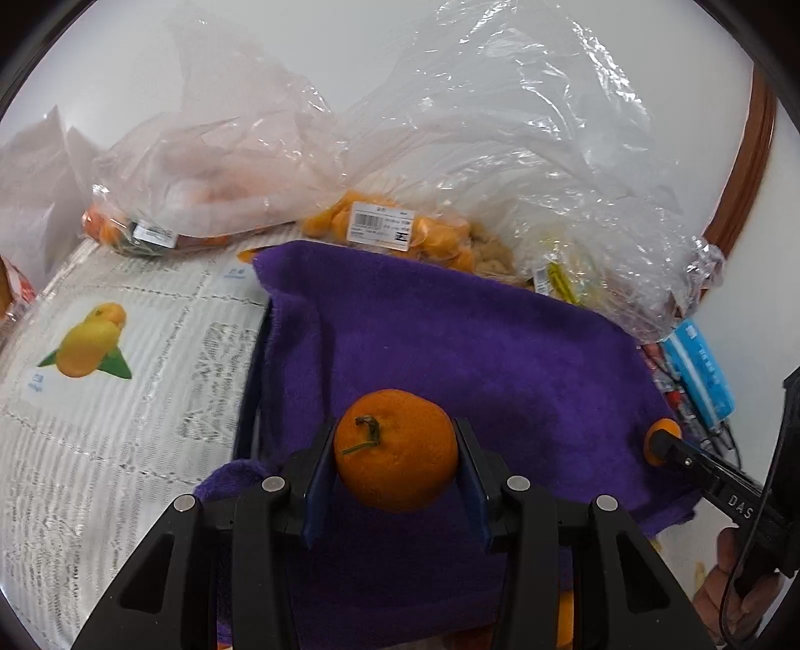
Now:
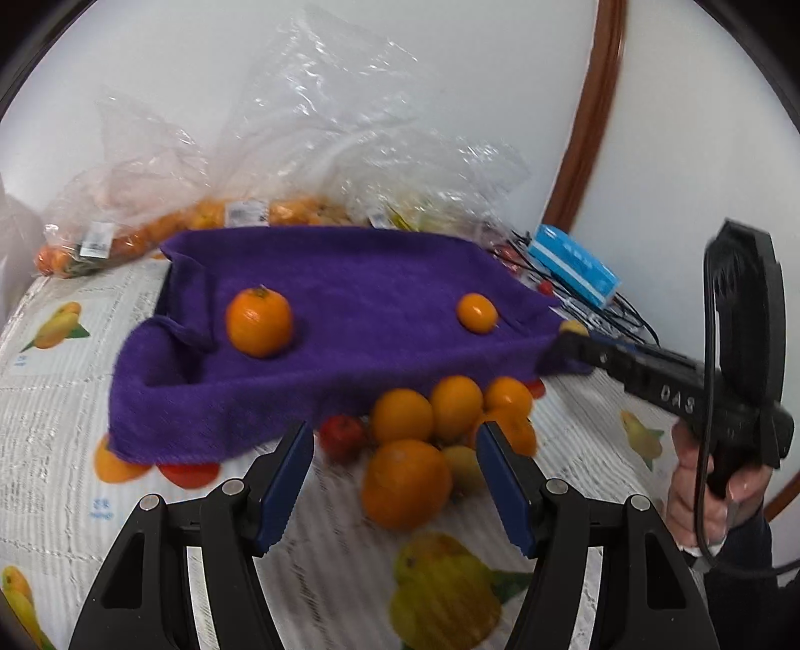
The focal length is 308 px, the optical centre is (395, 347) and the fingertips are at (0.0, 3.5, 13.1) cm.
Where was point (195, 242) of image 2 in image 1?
[307, 267]
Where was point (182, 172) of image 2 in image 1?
[303, 154]
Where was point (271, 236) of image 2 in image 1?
[413, 277]
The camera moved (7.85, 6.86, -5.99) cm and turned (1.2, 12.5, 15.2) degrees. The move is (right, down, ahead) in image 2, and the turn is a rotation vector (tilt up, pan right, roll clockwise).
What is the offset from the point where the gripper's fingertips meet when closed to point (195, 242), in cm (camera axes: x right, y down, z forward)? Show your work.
In image 1: (307, 267)
Lens distortion: too large to triangulate
Depth ~ 22.7 cm
Right of the camera ~ -18.4 cm
Down from the camera ~ -9.7 cm
From the fingertips = (right, down, depth) - fingertips = (-18.4, -9.7, 22.7) - (0.0, 3.5, 13.1) = (-18.4, -13.2, 9.6) cm
Between the fingers? no
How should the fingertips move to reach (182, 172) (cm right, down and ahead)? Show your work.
In image 1: (303, 154)
Lens distortion: too large to triangulate
Depth ~ 18.6 cm
Right of the camera ~ -18.5 cm
Down from the camera ~ -15.2 cm
From the fingertips = (right, down, depth) - fingertips = (-18.5, -15.2, 18.6) - (0.0, 3.5, 13.1) = (-18.5, -18.7, 5.5) cm
Between the fingers? no
